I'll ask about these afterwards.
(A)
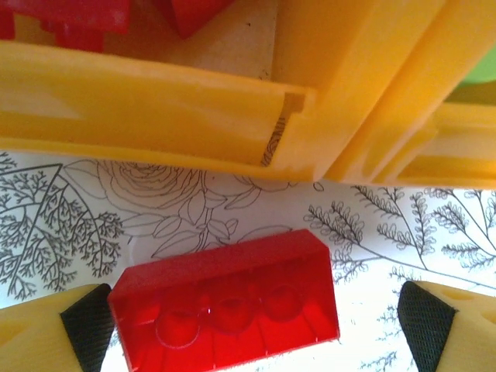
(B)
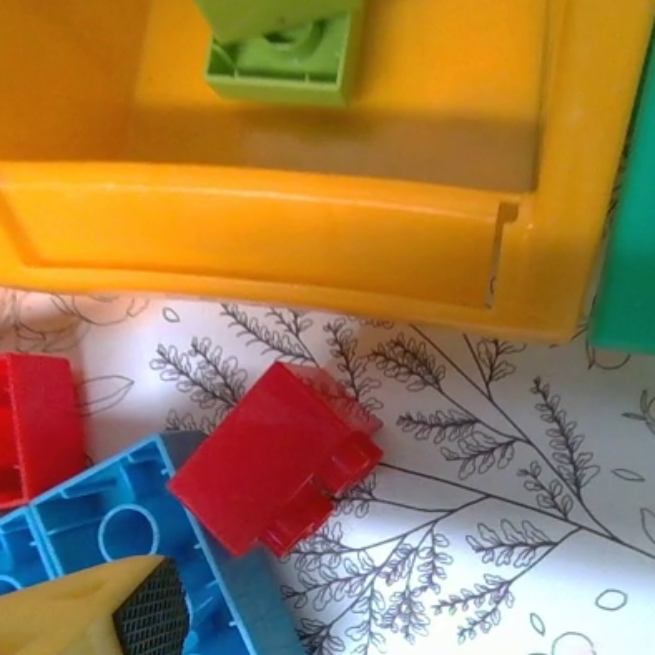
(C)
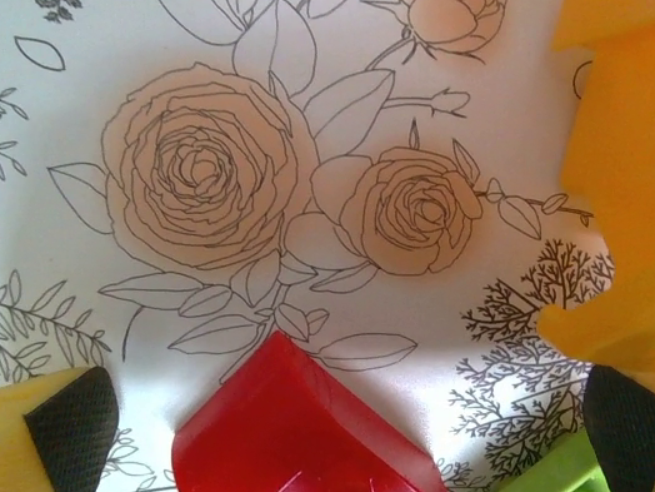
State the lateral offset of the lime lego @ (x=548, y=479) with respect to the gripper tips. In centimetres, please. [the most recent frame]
4.3 cm right
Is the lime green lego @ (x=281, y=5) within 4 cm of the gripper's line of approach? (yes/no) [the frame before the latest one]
no
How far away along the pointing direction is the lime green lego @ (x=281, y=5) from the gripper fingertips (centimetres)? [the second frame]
7.3 cm
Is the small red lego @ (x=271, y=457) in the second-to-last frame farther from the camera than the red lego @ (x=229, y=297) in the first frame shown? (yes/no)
yes
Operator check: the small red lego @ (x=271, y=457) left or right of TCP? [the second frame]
left
